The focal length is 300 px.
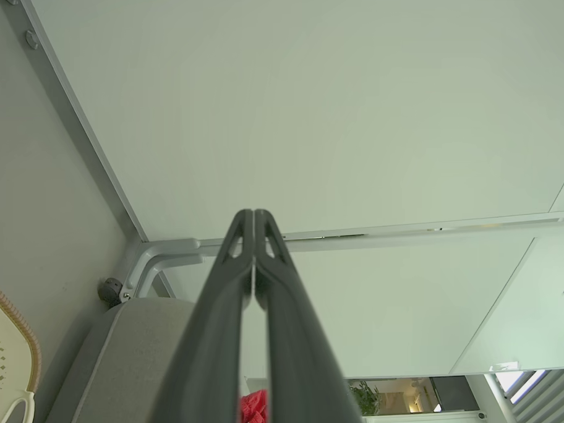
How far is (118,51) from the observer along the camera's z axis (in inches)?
20.42

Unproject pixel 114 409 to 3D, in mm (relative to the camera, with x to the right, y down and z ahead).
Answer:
(-278, 333, 475)

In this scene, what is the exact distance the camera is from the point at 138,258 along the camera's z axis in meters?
0.808

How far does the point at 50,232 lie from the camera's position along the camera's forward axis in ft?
1.844

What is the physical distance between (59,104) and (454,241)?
1.056 m

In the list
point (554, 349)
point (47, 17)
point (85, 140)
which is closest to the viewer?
point (47, 17)

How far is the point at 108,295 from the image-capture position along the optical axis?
2.330ft

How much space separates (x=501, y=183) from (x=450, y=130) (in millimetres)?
227

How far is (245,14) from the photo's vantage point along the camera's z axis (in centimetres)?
50.2

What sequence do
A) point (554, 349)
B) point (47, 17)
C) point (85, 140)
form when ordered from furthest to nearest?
point (554, 349)
point (85, 140)
point (47, 17)

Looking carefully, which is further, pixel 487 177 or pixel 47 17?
pixel 487 177

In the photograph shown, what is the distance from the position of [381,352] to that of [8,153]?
1.386 m

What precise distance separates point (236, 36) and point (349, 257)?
2.158 feet

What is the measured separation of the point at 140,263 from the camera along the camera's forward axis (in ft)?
2.625

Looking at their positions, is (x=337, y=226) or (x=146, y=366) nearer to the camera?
(x=146, y=366)

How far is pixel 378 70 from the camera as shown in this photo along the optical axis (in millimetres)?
584

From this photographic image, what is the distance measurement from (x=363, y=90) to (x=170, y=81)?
377mm

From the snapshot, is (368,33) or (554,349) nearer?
(368,33)

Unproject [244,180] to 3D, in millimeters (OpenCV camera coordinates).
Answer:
(-90, -76, 732)

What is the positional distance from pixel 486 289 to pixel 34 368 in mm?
1179

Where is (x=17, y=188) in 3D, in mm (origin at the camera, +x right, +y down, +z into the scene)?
(-482, -41, 489)

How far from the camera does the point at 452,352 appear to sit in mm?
1304

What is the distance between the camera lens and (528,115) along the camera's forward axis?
657mm
